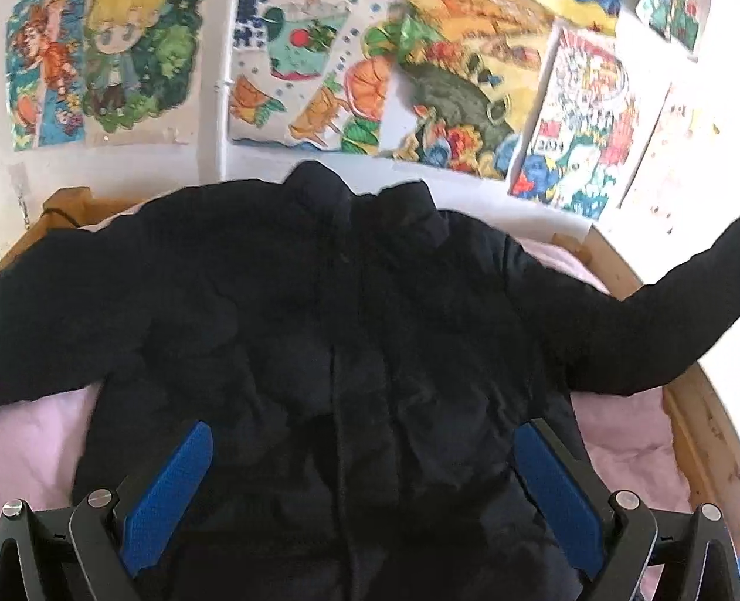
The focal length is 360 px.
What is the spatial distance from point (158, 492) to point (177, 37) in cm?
63.3

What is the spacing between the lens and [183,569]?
0.171 metres

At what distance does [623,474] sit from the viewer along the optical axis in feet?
1.111

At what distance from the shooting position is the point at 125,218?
12.84 inches

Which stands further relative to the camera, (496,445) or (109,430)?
(496,445)

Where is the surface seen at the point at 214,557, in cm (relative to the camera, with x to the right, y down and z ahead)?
(-10.6, 17.5, 18.8)

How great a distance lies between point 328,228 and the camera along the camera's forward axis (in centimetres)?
44.7

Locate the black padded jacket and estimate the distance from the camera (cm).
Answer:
(335, 367), 35.1 cm

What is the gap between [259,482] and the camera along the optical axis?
0.254 metres

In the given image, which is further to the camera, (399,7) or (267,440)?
(399,7)

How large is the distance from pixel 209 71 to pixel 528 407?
2.145ft

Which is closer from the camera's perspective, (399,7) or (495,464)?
(495,464)

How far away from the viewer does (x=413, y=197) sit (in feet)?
1.630

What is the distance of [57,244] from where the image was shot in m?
0.264

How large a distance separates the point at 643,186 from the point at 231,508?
93.0cm

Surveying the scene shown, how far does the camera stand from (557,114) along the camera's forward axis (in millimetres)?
539

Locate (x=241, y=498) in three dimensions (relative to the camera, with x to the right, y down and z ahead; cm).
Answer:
(-9.9, 15.2, 24.0)

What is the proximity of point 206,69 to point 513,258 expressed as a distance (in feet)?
1.838
